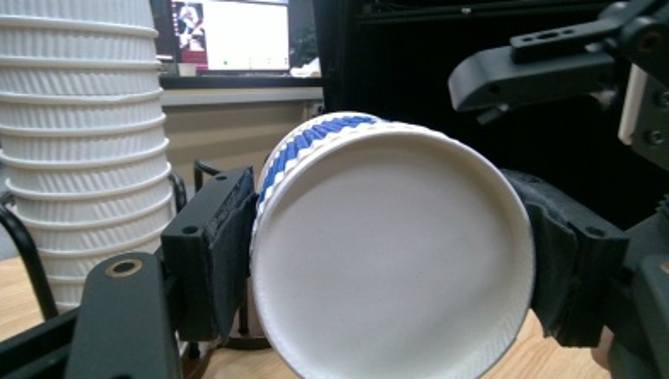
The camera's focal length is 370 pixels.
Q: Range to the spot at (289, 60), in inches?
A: Around 86.4 in
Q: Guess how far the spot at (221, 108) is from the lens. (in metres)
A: Around 1.638 m
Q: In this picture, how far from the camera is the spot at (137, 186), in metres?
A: Around 0.192 m
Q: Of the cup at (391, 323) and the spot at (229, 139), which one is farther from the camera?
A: The spot at (229, 139)
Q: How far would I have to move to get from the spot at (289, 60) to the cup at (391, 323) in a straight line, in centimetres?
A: Around 227.1 cm
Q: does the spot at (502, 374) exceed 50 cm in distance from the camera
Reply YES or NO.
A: NO
